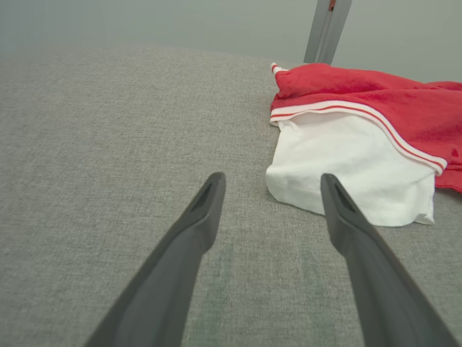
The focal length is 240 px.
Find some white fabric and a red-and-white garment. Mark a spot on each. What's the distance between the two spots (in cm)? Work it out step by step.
White fabric: pixel (333, 142), depth ~ 17.3 cm
Red-and-white garment: pixel (461, 134), depth ~ 20.7 cm
Difference across the image ~ 12.6 cm
Depth difference = 20.7 - 17.3 = 3.4 cm
Total distance = sqrt(difference across the image**2 + depth difference**2) = sqrt(12.6**2 + 3.4**2) = 13.1 cm
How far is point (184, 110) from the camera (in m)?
0.219
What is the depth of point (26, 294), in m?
0.111
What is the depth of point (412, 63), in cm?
65.9
